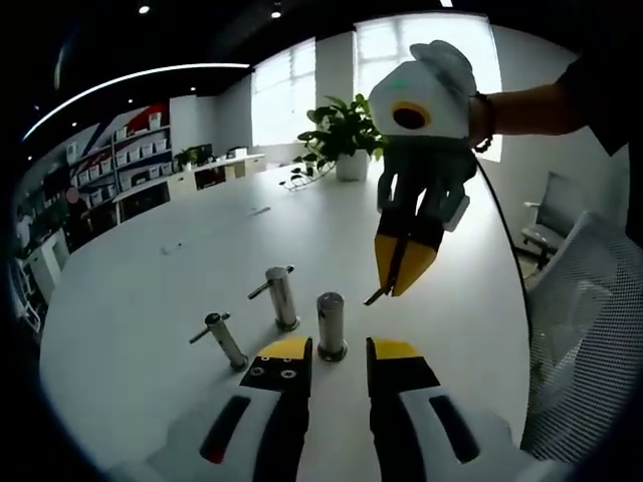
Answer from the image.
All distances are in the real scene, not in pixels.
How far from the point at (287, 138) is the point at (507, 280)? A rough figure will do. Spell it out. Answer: three hundred eighty-eight centimetres
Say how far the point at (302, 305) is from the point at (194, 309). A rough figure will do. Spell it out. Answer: fourteen centimetres
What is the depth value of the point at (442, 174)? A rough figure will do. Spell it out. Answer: fifteen centimetres
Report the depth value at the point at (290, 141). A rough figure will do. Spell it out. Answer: three hundred thirty-nine centimetres
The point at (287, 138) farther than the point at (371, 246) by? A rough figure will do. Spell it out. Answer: three hundred five centimetres
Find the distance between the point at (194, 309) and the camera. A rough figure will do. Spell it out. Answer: twenty-one centimetres
